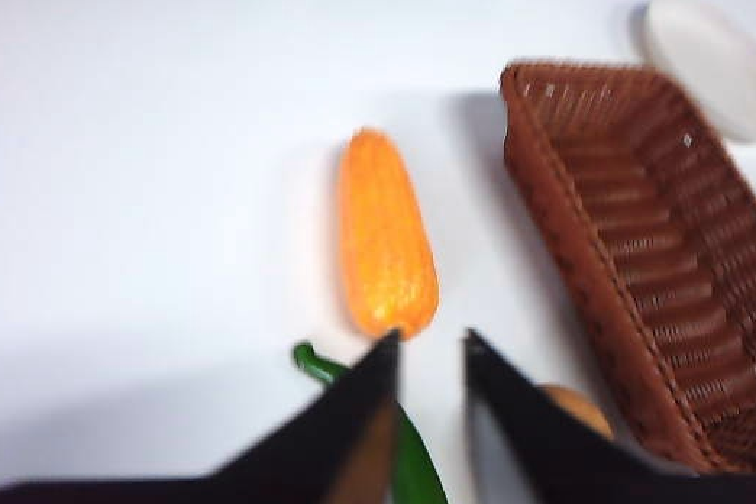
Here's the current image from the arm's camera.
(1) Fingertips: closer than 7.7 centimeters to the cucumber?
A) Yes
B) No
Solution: B
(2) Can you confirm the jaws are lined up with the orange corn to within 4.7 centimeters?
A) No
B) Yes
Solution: A
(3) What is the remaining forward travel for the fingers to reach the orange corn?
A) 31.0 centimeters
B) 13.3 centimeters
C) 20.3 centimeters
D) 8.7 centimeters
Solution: C
